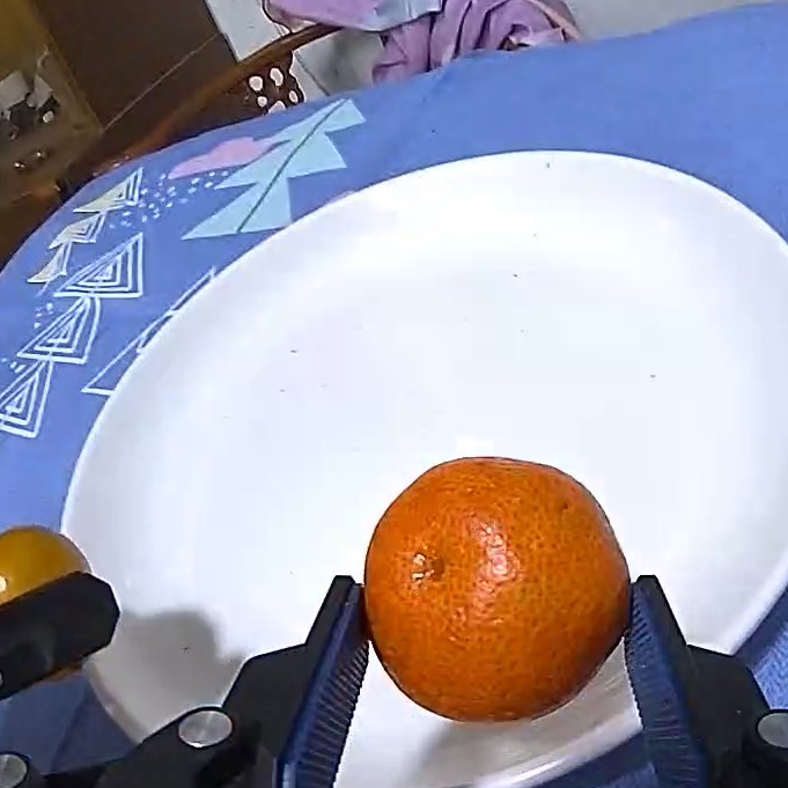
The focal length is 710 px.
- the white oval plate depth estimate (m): 0.249
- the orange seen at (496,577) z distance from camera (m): 0.105
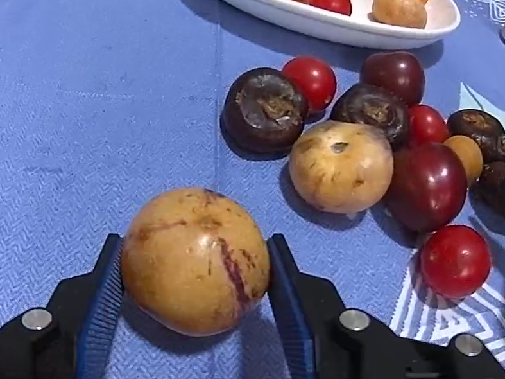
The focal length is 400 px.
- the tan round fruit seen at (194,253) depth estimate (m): 0.098
